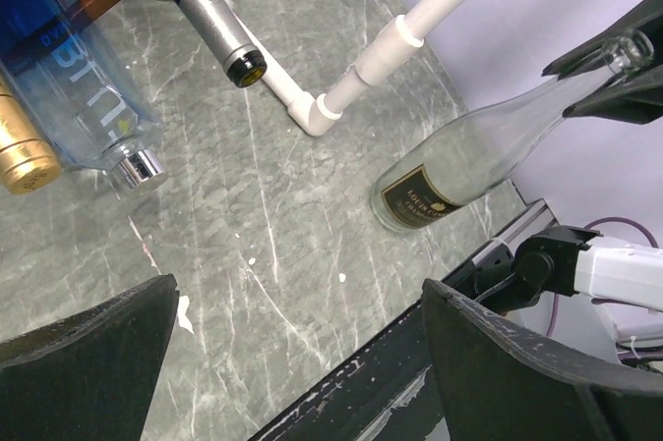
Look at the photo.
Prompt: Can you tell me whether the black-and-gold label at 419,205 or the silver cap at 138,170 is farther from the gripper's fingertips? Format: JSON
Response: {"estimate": "black-and-gold label"}

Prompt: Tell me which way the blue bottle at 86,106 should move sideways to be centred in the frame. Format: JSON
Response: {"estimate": "right"}

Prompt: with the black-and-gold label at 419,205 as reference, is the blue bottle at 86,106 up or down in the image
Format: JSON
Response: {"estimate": "up"}

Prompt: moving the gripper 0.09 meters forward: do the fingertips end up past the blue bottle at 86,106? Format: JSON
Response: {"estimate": false}

